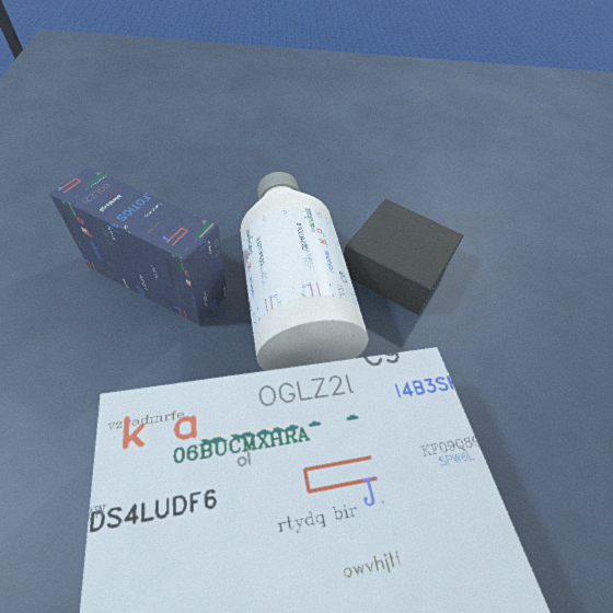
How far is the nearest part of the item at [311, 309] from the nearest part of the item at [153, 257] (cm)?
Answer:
1.3 centimetres
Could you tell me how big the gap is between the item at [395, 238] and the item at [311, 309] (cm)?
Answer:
0.7 centimetres
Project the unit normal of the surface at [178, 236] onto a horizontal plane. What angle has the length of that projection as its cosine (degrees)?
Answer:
90°
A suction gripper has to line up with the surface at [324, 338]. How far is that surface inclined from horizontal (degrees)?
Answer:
90°
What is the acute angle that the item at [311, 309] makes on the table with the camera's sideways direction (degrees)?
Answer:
79°
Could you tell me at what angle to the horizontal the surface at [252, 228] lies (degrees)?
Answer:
53°
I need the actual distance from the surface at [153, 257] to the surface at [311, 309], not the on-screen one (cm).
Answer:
9.4 centimetres
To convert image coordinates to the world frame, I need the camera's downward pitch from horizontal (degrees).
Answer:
54°
